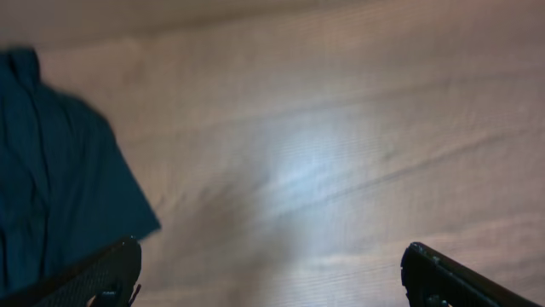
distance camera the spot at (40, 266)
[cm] Around 33.9 centimeters.
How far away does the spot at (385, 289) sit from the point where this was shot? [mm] Around 364 millimeters.
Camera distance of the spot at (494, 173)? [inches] Around 15.5 inches.
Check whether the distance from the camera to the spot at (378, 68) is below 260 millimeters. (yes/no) No.
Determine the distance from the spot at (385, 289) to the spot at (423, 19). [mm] Around 410 millimeters.
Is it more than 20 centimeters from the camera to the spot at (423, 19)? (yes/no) Yes.
